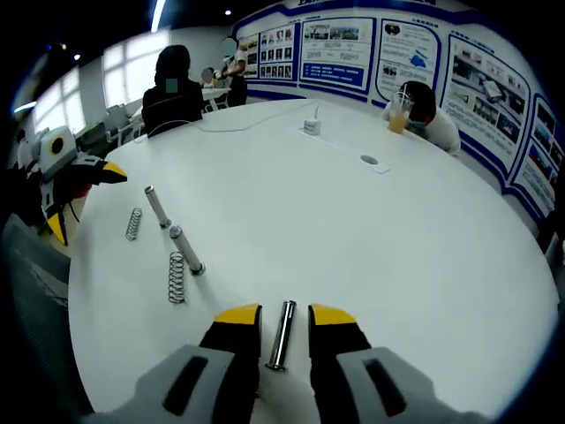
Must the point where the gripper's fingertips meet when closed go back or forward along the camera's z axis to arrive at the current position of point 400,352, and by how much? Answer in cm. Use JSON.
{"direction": "back", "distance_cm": 1.8}

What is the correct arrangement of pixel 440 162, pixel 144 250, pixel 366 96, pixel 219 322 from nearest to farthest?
pixel 219 322 → pixel 144 250 → pixel 440 162 → pixel 366 96

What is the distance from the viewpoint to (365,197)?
0.26m

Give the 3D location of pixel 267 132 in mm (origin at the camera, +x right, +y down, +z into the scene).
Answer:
(-46, -223, 444)

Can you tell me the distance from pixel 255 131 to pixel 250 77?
3959mm

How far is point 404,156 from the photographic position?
0.41 m

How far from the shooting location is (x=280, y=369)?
0.10 metres

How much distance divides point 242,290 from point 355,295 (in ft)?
0.34

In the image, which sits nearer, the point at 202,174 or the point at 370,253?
the point at 370,253

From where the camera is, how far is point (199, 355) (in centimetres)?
5.3

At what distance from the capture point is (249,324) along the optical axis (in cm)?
8.3

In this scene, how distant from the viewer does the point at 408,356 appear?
0.337ft

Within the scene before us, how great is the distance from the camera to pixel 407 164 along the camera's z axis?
0.37 m

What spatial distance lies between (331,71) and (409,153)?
7.317 feet

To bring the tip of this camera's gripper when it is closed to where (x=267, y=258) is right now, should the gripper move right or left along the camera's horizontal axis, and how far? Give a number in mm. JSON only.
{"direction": "left", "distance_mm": 22}

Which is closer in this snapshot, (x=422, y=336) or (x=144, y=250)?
(x=422, y=336)

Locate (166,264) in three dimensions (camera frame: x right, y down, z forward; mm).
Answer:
(-127, 49, 165)

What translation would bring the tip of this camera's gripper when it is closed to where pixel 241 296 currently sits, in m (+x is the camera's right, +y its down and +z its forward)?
(-0.043, 0.007, 0.025)

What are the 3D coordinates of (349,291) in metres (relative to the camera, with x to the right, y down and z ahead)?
(0.059, 0.067, 0.156)

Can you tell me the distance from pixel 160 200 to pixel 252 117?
1.528 feet

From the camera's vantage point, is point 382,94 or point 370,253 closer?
point 370,253

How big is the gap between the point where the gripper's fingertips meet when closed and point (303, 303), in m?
0.03

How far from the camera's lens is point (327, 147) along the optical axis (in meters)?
0.38

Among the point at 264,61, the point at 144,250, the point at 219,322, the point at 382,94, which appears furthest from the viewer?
the point at 264,61

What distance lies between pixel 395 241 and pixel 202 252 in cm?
22.4

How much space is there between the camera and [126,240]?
18.1 centimetres

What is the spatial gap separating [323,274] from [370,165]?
267 millimetres
